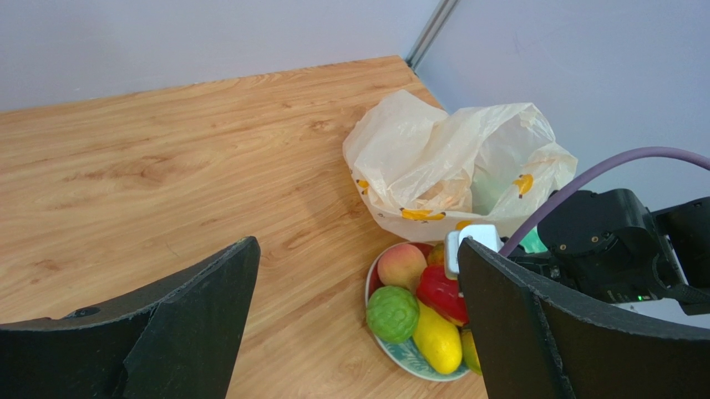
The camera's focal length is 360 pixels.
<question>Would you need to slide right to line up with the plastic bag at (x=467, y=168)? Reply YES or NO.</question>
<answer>YES</answer>
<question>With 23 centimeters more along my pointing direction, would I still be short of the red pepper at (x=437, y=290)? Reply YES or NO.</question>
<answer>NO</answer>
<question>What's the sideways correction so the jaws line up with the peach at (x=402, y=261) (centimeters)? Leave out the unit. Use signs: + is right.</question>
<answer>6.0</answer>
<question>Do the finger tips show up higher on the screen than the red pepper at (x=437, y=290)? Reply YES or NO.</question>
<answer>YES</answer>
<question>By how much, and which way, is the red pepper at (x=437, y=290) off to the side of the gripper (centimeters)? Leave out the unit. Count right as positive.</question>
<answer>9.6</answer>
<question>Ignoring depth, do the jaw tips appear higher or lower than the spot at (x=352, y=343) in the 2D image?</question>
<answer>higher</answer>
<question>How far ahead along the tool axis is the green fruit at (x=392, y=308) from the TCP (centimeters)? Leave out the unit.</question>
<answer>11.3</answer>
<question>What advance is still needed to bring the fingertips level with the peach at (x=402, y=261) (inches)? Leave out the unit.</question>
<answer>7.2</answer>
